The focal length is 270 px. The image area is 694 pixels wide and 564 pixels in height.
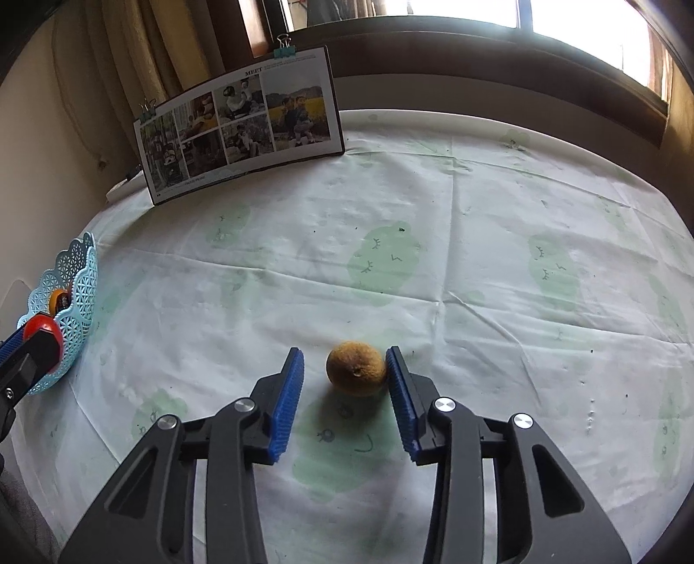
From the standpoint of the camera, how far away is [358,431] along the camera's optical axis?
0.357 feet

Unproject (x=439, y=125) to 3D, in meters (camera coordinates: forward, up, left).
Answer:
(0.292, 0.214, -0.126)

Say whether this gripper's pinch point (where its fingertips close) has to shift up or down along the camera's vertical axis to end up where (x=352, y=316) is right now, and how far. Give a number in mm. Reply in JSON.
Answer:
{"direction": "up", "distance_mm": 19}

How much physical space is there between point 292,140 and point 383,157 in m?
0.111

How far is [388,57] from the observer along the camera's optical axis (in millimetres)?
448

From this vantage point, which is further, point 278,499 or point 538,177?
point 538,177

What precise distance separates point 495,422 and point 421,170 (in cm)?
23.3

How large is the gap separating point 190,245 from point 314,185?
135mm

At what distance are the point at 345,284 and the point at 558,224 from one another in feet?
0.620

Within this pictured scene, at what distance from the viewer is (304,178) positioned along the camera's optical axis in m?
0.260

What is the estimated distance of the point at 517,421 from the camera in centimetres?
6.3

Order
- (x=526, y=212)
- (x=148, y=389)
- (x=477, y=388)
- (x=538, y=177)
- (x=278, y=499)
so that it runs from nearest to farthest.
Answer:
1. (x=278, y=499)
2. (x=477, y=388)
3. (x=148, y=389)
4. (x=526, y=212)
5. (x=538, y=177)

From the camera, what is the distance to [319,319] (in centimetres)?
15.1

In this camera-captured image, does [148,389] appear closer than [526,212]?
Yes

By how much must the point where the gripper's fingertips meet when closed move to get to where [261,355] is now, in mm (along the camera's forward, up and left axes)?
(12, -2, 48)

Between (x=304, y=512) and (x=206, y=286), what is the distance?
0.538 ft

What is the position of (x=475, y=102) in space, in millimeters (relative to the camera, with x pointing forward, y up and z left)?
(447, 419, -298)

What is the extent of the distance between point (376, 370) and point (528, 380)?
0.081m

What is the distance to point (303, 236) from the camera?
0.200 m

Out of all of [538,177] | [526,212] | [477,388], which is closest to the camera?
[477,388]

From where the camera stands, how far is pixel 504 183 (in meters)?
0.211

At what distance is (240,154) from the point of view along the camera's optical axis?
0.941 ft

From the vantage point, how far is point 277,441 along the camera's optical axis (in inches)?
2.74

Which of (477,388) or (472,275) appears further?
(472,275)

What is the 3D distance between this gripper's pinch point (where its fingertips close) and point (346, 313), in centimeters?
3.0

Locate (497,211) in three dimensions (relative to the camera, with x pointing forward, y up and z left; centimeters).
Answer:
(18.6, 6.0, -12.5)

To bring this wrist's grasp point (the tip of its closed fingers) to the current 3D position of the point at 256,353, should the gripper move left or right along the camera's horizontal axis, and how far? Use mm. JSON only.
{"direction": "left", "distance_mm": 51}
